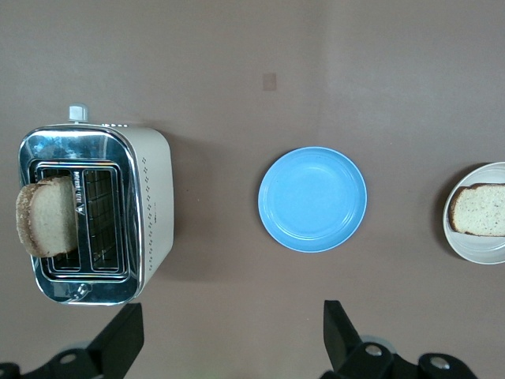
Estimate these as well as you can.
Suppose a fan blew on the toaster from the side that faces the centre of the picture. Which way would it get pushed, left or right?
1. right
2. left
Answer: 2
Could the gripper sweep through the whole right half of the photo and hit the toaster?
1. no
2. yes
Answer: 1
